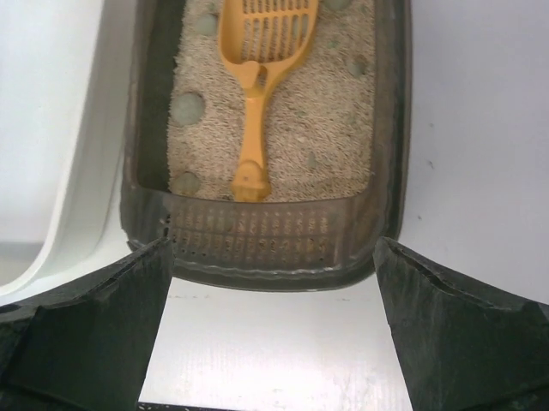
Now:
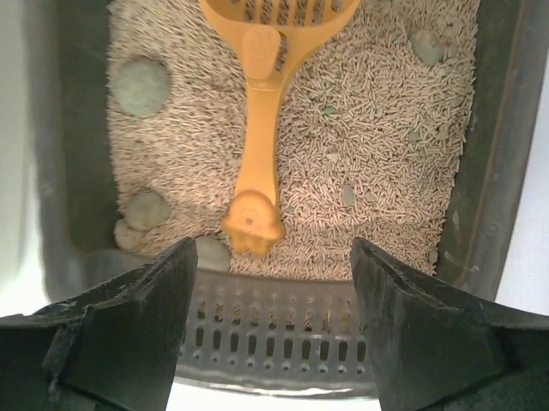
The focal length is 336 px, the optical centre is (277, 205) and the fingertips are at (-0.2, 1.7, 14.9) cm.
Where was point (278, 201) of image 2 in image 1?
[266, 168]
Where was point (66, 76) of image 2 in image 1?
[146, 102]
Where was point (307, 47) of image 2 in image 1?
[278, 71]
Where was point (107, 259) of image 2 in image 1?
[158, 196]
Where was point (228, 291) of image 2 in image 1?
[226, 211]
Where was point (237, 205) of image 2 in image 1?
[238, 170]
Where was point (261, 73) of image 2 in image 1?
[247, 85]
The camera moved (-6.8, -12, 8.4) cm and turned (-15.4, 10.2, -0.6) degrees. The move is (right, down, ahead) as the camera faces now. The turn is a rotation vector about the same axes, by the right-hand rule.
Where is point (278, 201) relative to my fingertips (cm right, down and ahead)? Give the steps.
In image 1: (266, 168)
Lens distortion: small
Without the rotation = (266, 168) rotated by (15.4, -10.2, 0.6) degrees = (203, 69)
Parallax in y = 69 - 201 = -132 px
Pixels from centre = 69 - 205 = -136 px
Depth = (focal length · move down - pixels from centre · move ahead) / parallax = (336 · (-12) - (-136) · 8.4) / (-132) = (-4032 - (-1142.4)) / (-132) = -2889.6 / (-132) = 21.9 cm
Right of the camera = (x - centre x) · depth / focal length = (278 - 277) · 21.9 / 336 = 0.1 cm
Down from the camera = (y - centre y) · depth / focal length = (201 - 205) · 21.9 / 336 = -0.3 cm
From the fingertips = (right, down, depth) - fingertips = (0.1, -0.3, 21.9) - (-0.2, 1.7, 14.9) = (0.3, -2.0, 7.0) cm
Between the fingers? no
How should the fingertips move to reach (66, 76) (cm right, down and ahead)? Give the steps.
In image 1: (146, 102)
Lens distortion: small
Without the rotation = (146, 102) rotated by (15.4, -10.2, 0.6) degrees = (47, -29)
Parallax in y = -29 - 76 = -105 px
Pixels from centre = -29 - 205 = -234 px
Depth = (focal length · move down - pixels from centre · move ahead) / parallax = (336 · (-12) - (-234) · 8.4) / (-105) = (-4032 - (-1965.6)) / (-105) = -2066.4 / (-105) = 19.7 cm
Right of the camera ≈ -12.6 cm
Down from the camera ≈ -7.6 cm
From the fingertips = (right, down, depth) - fingertips = (-12.6, -7.6, 19.7) - (-0.2, 1.7, 14.9) = (-12.4, -9.3, 4.8) cm
Between the fingers? no
